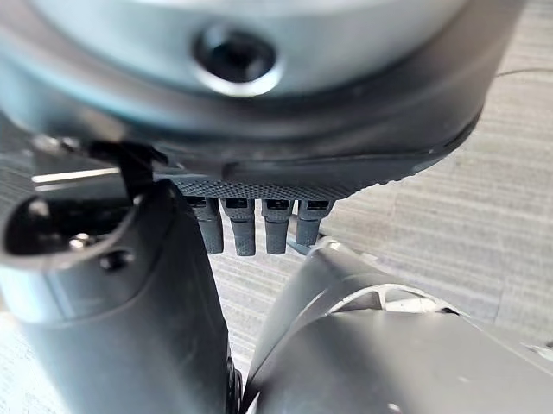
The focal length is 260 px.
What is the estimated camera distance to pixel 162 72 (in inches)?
1.72

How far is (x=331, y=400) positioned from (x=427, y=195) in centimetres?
63.1

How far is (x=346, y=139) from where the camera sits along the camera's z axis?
0.200ft

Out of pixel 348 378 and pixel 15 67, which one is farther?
pixel 348 378

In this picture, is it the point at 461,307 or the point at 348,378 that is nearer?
the point at 348,378

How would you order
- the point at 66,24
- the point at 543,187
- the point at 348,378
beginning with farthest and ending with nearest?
the point at 543,187, the point at 348,378, the point at 66,24

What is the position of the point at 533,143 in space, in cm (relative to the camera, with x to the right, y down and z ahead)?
(56.0, -15.7, 55.4)

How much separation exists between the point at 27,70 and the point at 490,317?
0.743 meters

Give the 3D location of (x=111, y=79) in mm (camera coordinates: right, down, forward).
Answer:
(-27, -23, 43)

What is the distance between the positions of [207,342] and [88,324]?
2.9cm

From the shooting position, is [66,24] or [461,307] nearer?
[66,24]

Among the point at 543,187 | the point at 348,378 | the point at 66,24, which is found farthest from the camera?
the point at 543,187

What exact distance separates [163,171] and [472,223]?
686mm

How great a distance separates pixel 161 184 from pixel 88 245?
0.020 m

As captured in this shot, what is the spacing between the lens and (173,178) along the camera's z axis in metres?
0.072

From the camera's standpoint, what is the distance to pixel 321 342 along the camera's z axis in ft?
0.371

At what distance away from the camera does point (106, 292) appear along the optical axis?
0.046 metres

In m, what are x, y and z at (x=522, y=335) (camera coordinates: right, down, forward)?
(0.505, 0.246, 0.521)

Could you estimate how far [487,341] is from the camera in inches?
4.37

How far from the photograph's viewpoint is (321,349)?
0.361 feet

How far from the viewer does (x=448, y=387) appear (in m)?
0.086

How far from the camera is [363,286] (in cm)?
15.1

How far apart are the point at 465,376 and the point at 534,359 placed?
44mm
